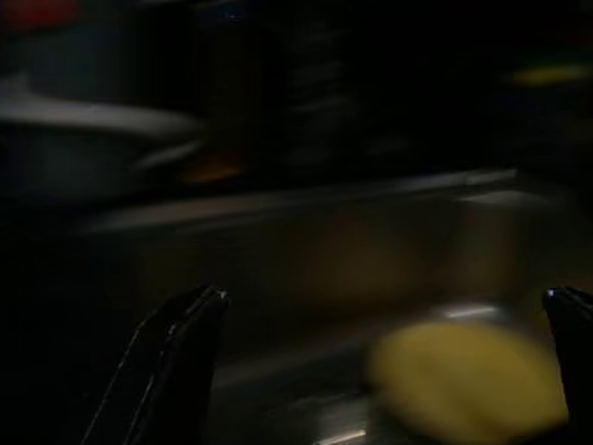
(1) Work out how far pixel <432, 300> is from the blurred yellow plate at <470, 384>.
1) 100 millimetres 2) 392 millimetres 3) 249 millimetres 4) 158 millimetres
Solution: 4) 158 millimetres
(2) Which one is less deep in the scene, pixel <432, 300> or the blurred yellow plate at <470, 384>?
1) pixel <432, 300> 2) the blurred yellow plate at <470, 384>
Solution: 2) the blurred yellow plate at <470, 384>
(3) Please tell me the depth of pixel <251, 205> as seen from the camera.
1) 538 millimetres 2) 305 millimetres 3) 173 millimetres 4) 98 millimetres
Solution: 1) 538 millimetres
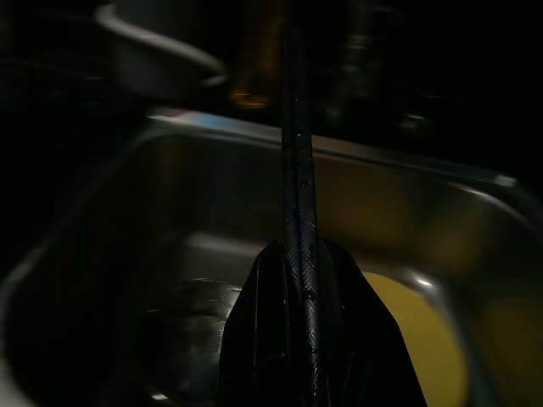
(4) Work out how far pixel <153, 110> is from pixel <338, 150>.
1) 236 millimetres 2) 386 millimetres
Solution: 1) 236 millimetres
(5) Which one is less deep in the scene, pixel <460, 299> or pixel <101, 159>?
1) pixel <460, 299> 2) pixel <101, 159>
Solution: 2) pixel <101, 159>
(6) Please tell me the depth of pixel <338, 150> as seen from the camera.
1) 212 millimetres 2) 438 millimetres 3) 904 millimetres
Solution: 2) 438 millimetres
